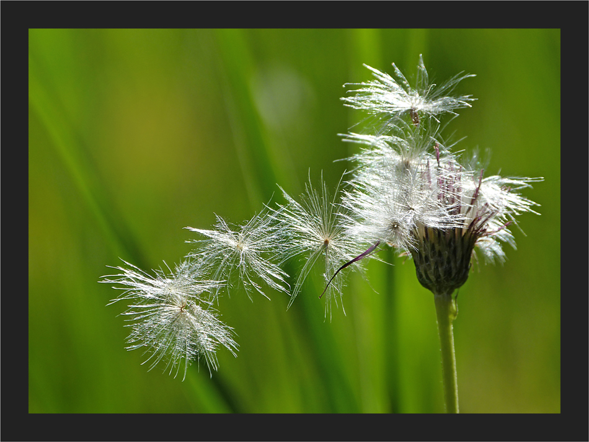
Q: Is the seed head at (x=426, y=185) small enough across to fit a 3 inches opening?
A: Yep.
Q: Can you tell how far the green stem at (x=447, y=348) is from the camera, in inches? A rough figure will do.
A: 4 inches.
